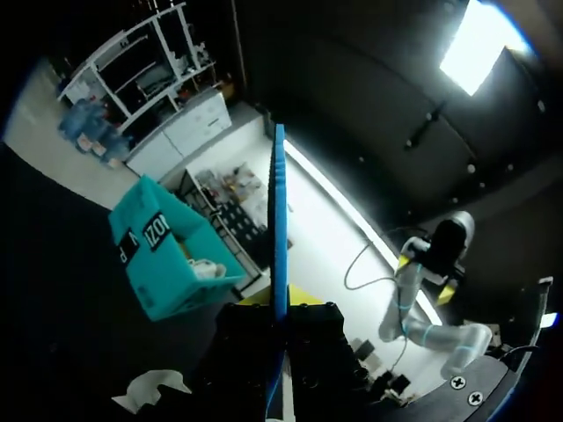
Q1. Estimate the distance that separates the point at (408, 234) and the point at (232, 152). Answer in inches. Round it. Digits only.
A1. 150

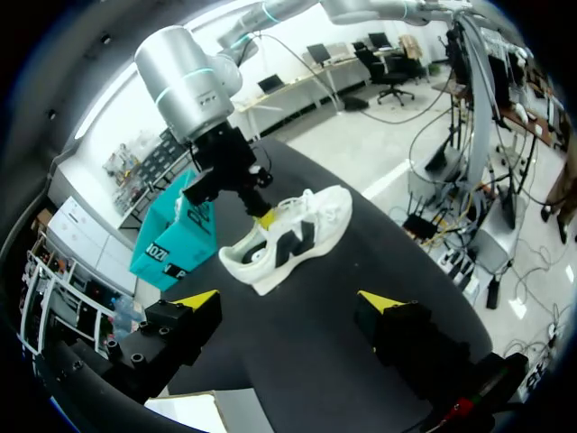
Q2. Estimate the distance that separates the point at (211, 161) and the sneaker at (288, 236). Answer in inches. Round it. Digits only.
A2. 7

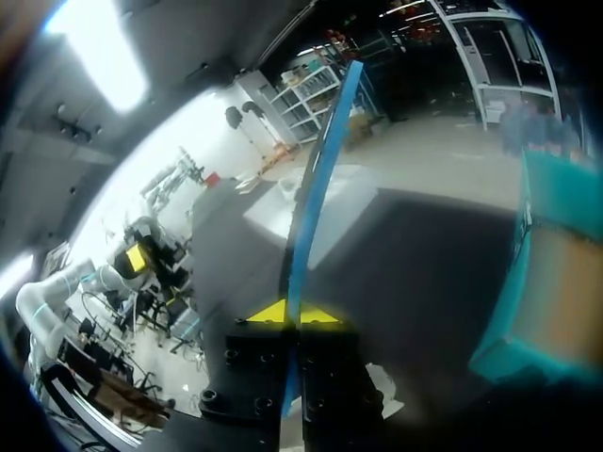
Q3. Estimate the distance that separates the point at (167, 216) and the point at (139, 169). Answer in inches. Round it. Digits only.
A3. 50

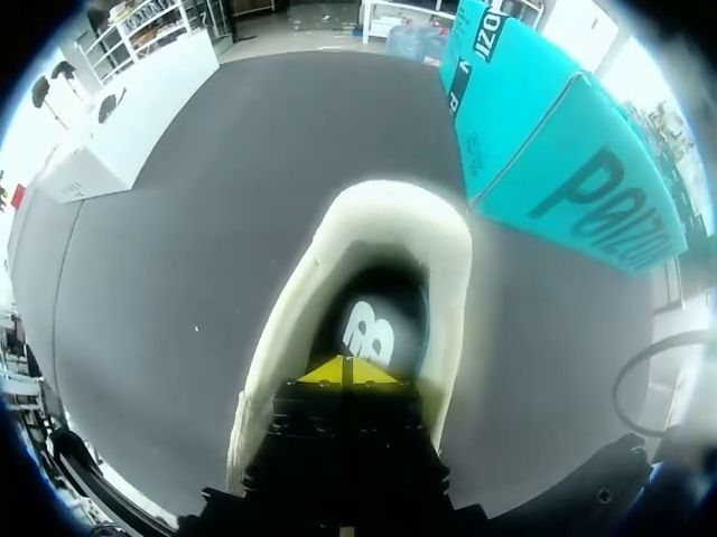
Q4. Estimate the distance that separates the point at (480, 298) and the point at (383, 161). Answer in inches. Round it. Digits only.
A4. 6

